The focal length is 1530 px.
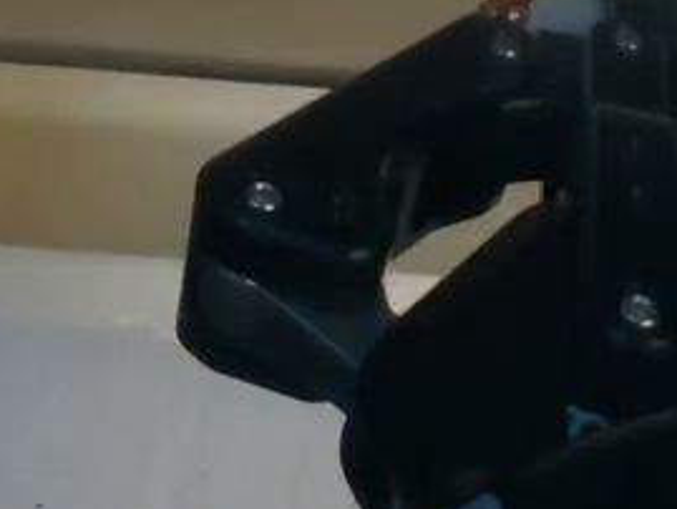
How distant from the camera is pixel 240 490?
0.581 meters

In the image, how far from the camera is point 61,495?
573 millimetres

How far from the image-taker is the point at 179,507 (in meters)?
0.580

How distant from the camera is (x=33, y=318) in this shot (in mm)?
396

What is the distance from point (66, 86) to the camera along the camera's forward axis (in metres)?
0.521

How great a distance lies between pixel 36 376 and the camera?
559 millimetres

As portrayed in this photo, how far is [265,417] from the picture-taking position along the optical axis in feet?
1.884

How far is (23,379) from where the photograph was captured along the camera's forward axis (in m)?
0.559

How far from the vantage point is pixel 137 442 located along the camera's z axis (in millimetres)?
571
